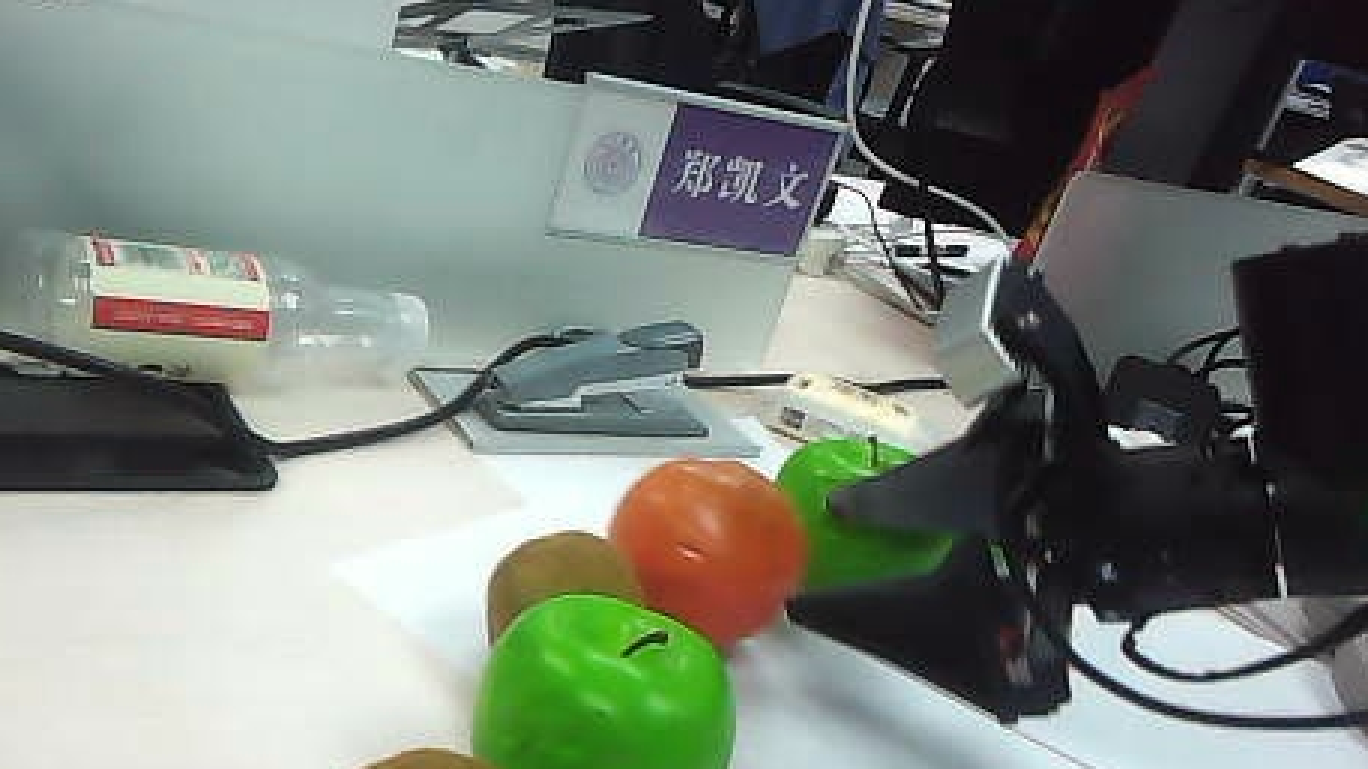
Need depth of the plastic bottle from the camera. 62.5 cm
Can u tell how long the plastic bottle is 19.9 cm
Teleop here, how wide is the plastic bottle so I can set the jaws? 6.1 cm
